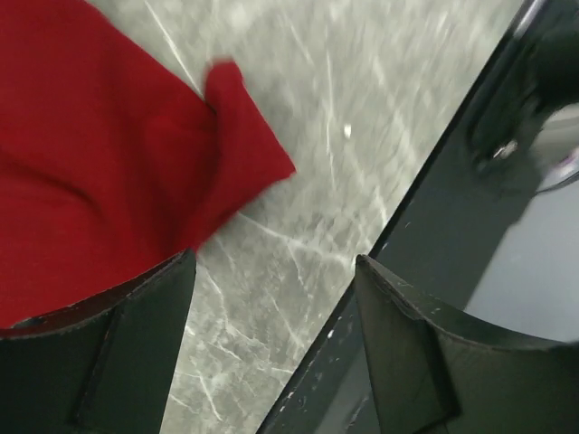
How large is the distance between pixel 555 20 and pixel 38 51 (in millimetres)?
411

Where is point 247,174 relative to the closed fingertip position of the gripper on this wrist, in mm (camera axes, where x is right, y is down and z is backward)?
(-18, -45, -63)

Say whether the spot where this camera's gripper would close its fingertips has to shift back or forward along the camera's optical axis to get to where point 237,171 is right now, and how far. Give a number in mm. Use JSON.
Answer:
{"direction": "forward", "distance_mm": 60}

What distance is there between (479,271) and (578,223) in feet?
0.53

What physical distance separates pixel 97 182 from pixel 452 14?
29.1cm

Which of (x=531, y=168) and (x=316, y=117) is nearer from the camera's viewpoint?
(x=316, y=117)

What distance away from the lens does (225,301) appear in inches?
9.01

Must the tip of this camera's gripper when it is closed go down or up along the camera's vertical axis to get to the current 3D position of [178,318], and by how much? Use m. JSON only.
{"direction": "down", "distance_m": 0.019}

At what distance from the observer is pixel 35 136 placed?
170mm

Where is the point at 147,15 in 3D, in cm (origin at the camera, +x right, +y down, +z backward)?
(-7.7, -11.1, -19.2)

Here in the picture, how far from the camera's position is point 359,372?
279 mm

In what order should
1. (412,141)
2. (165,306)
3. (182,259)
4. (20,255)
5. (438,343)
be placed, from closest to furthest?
(438,343) → (165,306) → (182,259) → (20,255) → (412,141)

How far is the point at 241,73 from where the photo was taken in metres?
0.21

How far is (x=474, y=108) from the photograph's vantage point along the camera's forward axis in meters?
0.30

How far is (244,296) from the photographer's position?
23.4 centimetres

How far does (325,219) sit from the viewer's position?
0.25m

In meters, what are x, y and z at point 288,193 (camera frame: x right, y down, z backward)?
(0.000, -0.018, -0.238)

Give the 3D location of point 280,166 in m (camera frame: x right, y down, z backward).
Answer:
(-0.005, -0.033, -0.223)

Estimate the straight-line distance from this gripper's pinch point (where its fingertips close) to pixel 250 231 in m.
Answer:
0.08

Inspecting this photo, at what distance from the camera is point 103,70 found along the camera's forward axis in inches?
7.18

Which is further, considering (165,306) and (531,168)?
(531,168)

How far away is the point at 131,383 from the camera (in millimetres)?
91

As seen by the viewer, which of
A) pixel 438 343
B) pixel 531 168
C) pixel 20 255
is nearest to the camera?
pixel 438 343

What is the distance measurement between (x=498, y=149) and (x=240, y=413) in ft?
0.98

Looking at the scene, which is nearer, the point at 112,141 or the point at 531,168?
the point at 112,141

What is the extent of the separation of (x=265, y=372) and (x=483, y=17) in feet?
1.10

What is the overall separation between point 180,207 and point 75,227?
55 mm
